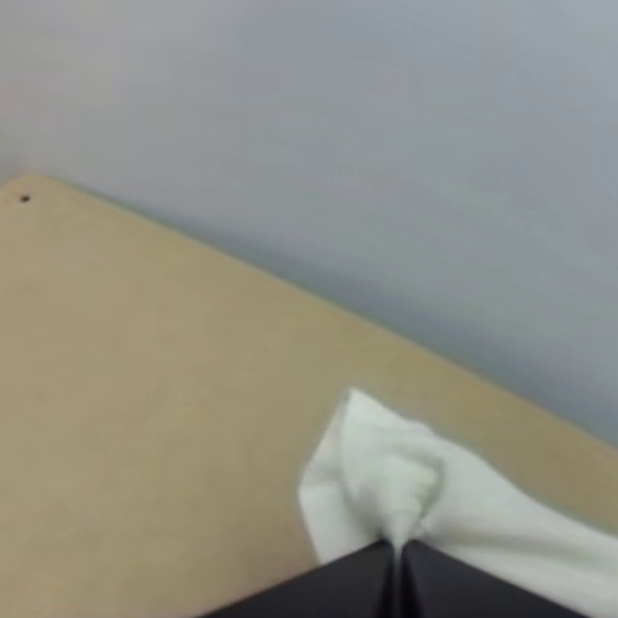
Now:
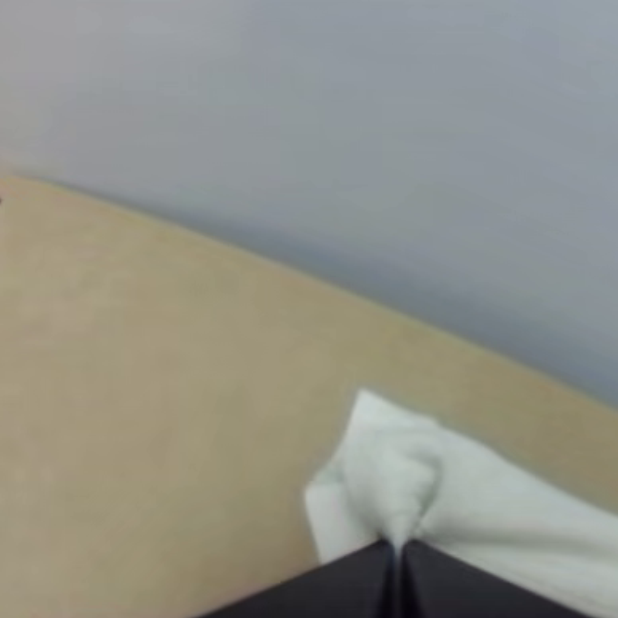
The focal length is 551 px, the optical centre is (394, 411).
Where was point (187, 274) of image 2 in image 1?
[179, 275]
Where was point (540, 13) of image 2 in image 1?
[462, 91]
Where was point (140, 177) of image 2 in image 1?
[146, 192]
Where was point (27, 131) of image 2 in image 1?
[54, 144]
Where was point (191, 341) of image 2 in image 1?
[181, 328]
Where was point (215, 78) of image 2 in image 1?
[212, 123]
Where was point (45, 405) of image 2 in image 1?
[67, 369]
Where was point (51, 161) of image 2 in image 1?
[73, 171]
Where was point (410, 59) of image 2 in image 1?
[361, 121]
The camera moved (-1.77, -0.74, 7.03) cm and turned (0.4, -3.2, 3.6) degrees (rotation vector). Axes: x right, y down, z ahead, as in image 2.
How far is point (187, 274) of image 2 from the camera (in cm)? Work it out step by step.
Match in image 1: (179, 275)
Lens distortion: too large to triangulate
Depth by eye ≈ 23.8 cm
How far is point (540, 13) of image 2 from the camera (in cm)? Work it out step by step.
Match in image 1: (462, 91)
Lens distortion: too large to triangulate
Depth by eye ≈ 15.7 cm
